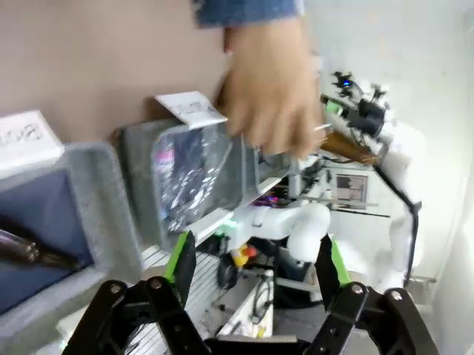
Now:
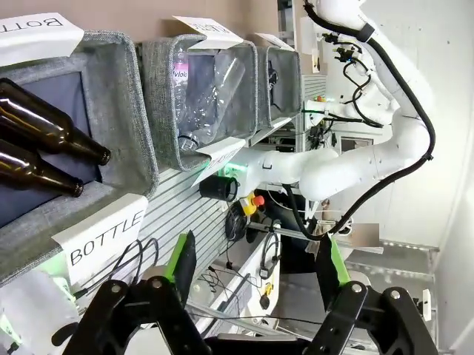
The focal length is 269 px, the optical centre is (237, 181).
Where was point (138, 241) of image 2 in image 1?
hidden
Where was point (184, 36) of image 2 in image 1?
[167, 131]
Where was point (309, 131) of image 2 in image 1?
[303, 172]
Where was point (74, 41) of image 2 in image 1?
[55, 157]
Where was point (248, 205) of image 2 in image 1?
[240, 255]
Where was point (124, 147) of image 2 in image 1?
[113, 240]
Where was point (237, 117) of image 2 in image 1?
[225, 186]
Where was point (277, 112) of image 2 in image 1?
[267, 170]
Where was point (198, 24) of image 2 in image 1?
[183, 104]
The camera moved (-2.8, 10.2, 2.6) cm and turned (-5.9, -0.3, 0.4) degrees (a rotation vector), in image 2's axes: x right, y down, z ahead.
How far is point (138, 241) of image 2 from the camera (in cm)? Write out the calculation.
Same point in image 1: hidden, so can't triangulate
Depth by eye ≈ 64.6 cm
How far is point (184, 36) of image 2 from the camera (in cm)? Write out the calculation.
Same point in image 1: (167, 131)
Lens distortion: too large to triangulate
Depth by eye ≈ 35.6 cm
